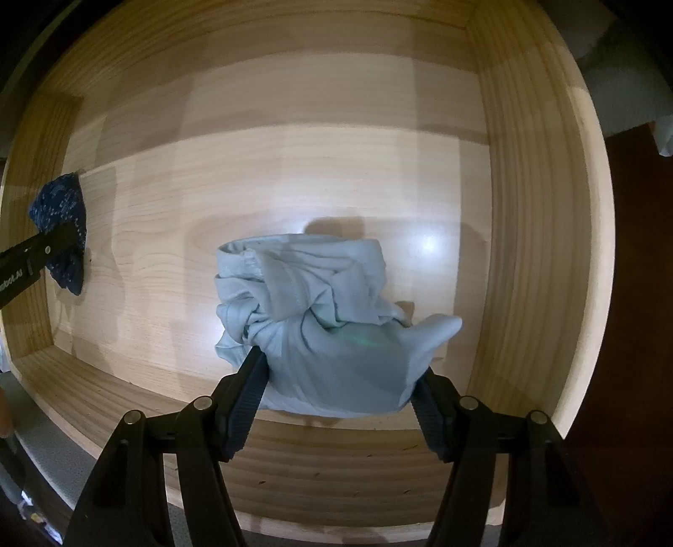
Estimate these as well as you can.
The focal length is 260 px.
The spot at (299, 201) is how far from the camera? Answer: Approximately 12.6 centimeters
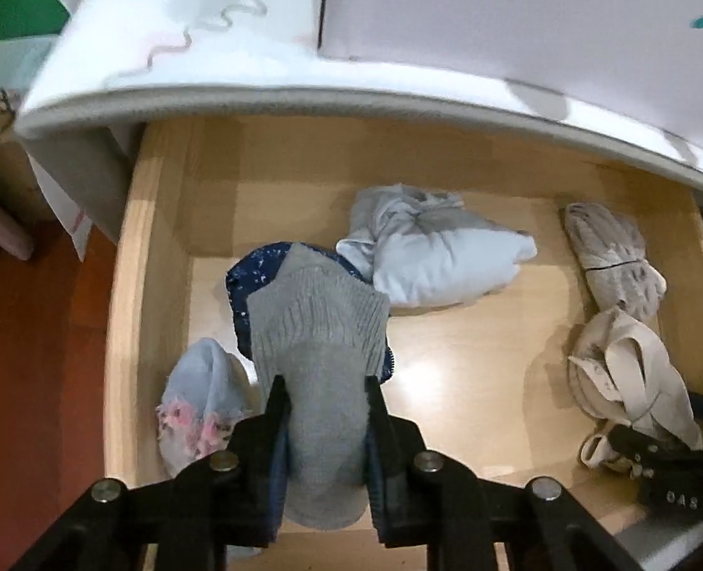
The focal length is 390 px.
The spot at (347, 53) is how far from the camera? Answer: Approximately 11.9 centimeters
